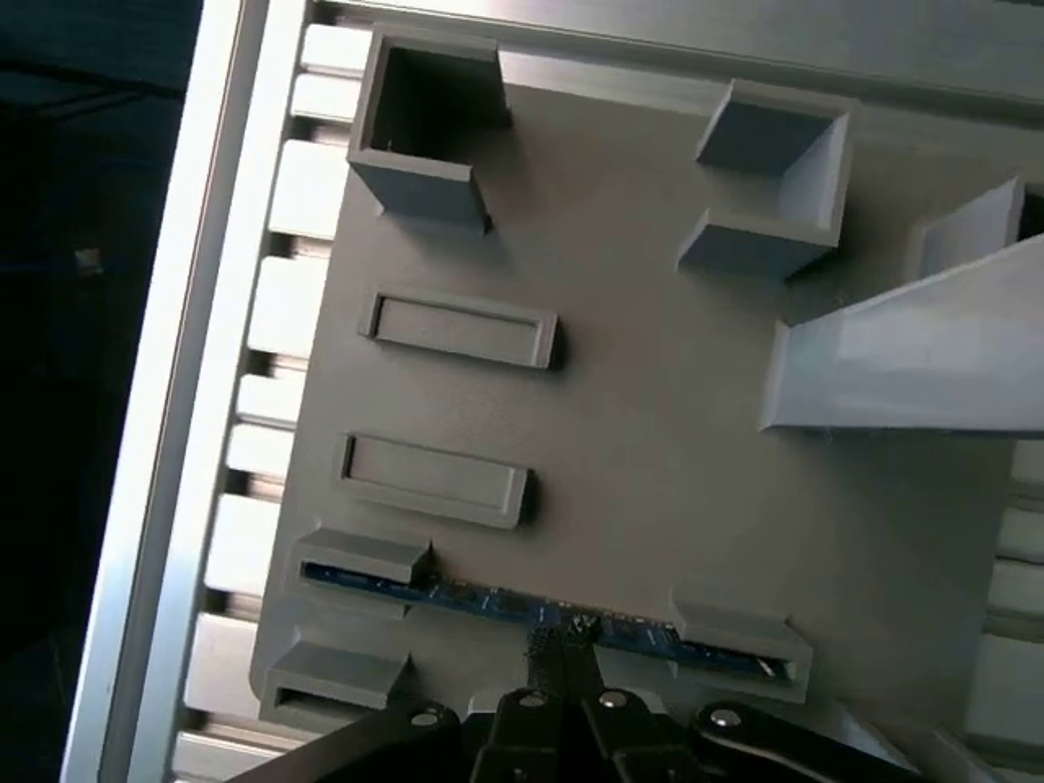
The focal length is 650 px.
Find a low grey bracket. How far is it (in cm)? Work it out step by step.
Location: (491, 330)
Endpoints: (366, 307), (552, 341)
Size in pixels = sqrt((552 - 366)^2 + (341 - 307)^2) = 189 px
Actual size: about 5.6 cm
Distance = focal length * actual size / size in pixels = 650 * 5.6 / 189 = 19.3 cm
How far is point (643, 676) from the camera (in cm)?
19.3
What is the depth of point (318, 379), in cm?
20.3
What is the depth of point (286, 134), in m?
0.213
